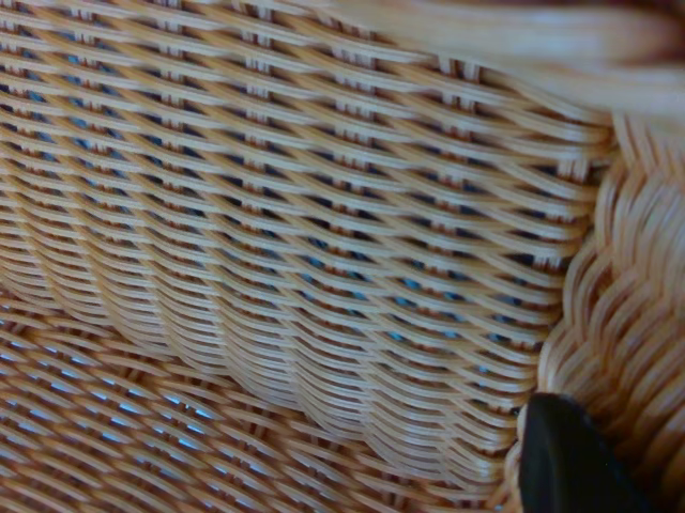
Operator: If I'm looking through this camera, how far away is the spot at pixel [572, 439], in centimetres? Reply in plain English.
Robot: In this image, the depth of the spot at pixel [572, 439] is roughly 10.4 centimetres.
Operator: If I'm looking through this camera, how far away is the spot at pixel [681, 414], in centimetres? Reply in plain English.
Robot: In this image, the depth of the spot at pixel [681, 414] is roughly 10.7 centimetres.
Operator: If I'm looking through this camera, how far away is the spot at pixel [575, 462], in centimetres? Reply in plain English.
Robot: In this image, the depth of the spot at pixel [575, 462] is roughly 9.8 centimetres.
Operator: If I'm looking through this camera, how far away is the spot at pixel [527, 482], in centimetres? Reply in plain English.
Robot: In this image, the depth of the spot at pixel [527, 482] is roughly 12.3 centimetres.
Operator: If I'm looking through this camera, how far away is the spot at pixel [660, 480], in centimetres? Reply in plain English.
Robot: In this image, the depth of the spot at pixel [660, 480] is roughly 10.9 centimetres.
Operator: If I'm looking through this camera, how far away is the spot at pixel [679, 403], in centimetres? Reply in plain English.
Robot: In this image, the depth of the spot at pixel [679, 403] is roughly 10.9 centimetres.
